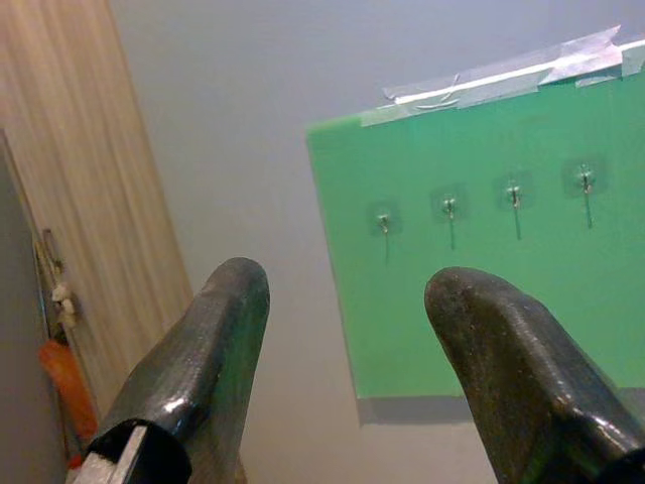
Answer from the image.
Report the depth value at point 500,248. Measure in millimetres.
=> 506 mm
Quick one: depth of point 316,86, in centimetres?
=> 52.7 cm
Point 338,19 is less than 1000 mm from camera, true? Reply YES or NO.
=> YES
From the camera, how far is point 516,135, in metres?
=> 0.470 m
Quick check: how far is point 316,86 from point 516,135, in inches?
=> 9.9 in
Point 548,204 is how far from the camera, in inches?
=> 18.8 in
